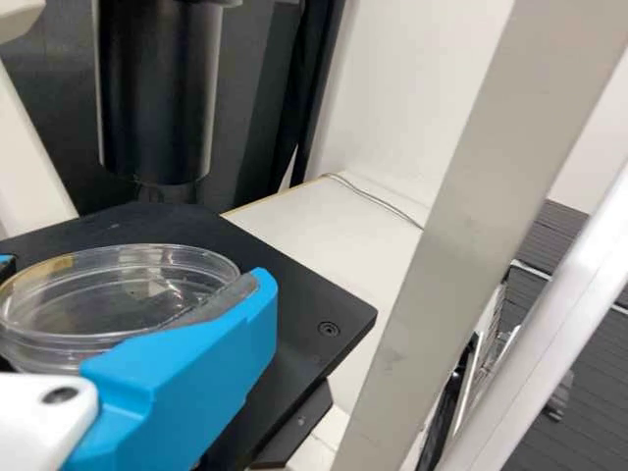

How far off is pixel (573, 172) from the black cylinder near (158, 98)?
29.4 in.
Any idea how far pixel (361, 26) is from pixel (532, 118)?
34.0 in.
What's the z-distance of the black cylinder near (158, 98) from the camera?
6.4 in.
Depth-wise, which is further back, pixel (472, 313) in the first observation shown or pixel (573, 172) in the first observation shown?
Pixel (573, 172) in the first observation shown.
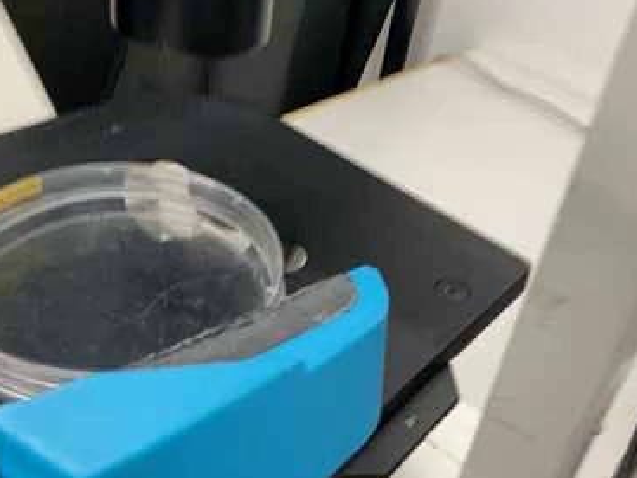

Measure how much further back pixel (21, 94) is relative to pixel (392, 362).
3.3 in.
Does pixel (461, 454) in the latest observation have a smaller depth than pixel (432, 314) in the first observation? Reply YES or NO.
NO.
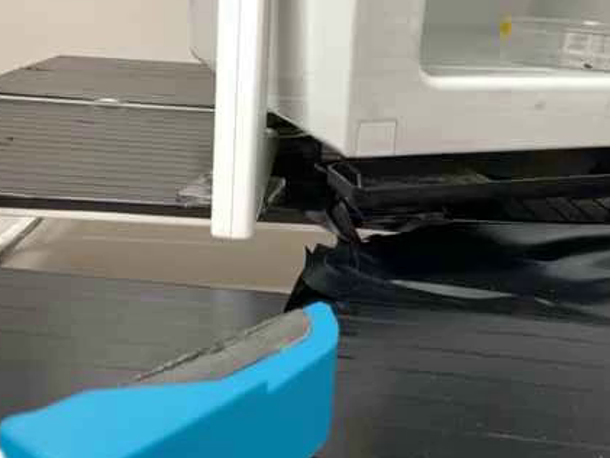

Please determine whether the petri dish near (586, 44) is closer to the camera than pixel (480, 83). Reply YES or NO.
NO.
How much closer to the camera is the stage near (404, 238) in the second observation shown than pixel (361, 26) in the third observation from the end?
22.3 in.
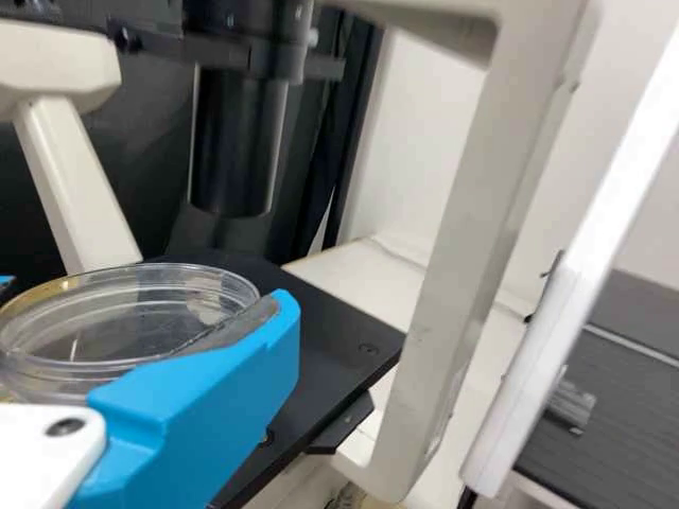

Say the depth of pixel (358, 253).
36.5 in.
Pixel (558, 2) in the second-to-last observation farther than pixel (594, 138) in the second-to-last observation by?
8.4 in.
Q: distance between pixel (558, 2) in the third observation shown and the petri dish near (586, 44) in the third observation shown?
8.5 in.
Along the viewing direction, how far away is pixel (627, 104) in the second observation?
5.3 in.
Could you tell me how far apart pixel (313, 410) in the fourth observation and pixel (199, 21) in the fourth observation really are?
7.5 in.
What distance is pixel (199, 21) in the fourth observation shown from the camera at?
7.9 in.
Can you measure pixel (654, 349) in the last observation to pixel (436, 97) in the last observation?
24.1 in.
